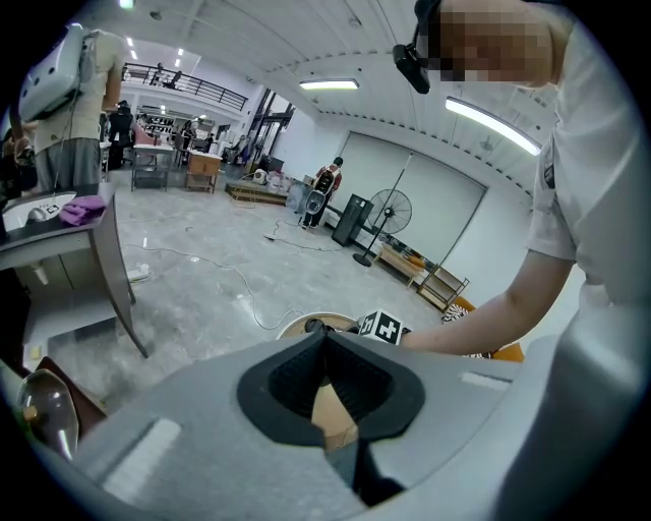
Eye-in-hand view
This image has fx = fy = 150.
Looking at this photo, is the spot at [189, 297] or the spot at [243, 270] farther from where the picture was taken?
A: the spot at [243, 270] B: the spot at [189, 297]
Answer: A: the spot at [243, 270]
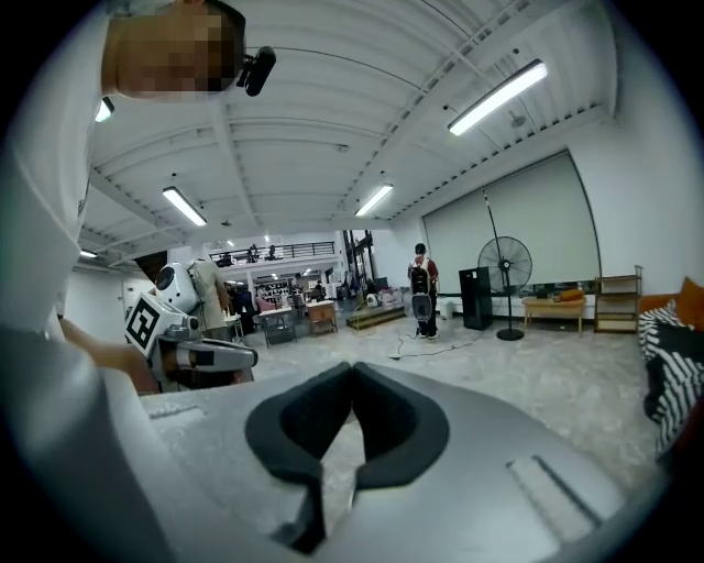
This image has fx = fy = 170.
Looking at this photo, is the spot at [350, 288] or the spot at [274, 156] farther from where the picture was taken?
A: the spot at [274, 156] B: the spot at [350, 288]
Answer: B: the spot at [350, 288]
